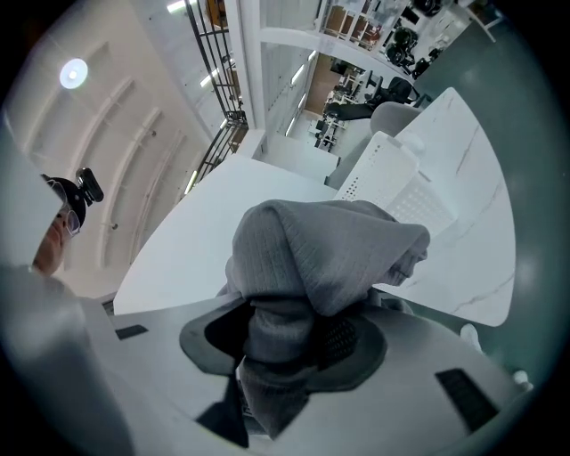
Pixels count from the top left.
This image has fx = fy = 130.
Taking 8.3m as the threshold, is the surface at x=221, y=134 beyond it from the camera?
No.

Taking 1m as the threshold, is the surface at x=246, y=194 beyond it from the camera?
Yes.

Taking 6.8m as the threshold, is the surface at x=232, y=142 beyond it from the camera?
No.

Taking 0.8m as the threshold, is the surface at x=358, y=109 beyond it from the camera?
Yes.

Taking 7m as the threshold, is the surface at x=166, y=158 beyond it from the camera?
No.

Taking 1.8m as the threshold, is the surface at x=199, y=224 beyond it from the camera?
No.

